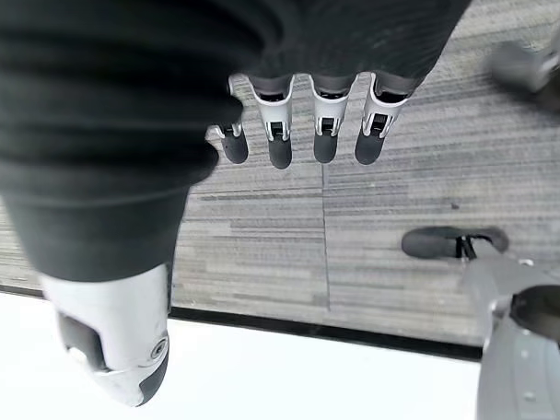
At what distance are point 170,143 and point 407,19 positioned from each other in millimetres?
63

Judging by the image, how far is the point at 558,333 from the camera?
0.768ft

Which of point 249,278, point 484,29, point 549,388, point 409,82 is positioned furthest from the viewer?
point 249,278

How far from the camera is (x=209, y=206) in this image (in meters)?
0.708

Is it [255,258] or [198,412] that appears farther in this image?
[255,258]

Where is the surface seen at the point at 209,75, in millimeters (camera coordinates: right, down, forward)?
(-15, -29, 65)

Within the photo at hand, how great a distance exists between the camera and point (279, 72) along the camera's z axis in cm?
9.5

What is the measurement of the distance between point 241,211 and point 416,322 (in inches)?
17.24

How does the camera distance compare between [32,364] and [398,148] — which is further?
[32,364]

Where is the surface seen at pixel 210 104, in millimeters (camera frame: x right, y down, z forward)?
(-16, -24, 68)

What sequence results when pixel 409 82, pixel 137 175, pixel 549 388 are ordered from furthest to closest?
pixel 549 388 → pixel 409 82 → pixel 137 175

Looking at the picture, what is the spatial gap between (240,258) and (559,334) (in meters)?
0.569

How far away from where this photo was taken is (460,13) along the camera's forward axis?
0.247 feet

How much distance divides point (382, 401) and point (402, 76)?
1.833ft

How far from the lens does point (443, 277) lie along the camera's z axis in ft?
1.823

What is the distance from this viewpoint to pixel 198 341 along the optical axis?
0.686 metres

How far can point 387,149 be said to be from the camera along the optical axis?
55.0cm

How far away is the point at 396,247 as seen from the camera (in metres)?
0.574

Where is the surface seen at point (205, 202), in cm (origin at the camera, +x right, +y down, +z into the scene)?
(-18.2, -1.9, 70.9)

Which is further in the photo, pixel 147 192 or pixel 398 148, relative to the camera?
pixel 398 148

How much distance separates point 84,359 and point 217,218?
629 millimetres

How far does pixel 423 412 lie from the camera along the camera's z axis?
468 millimetres

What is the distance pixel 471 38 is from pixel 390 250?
37.5 cm
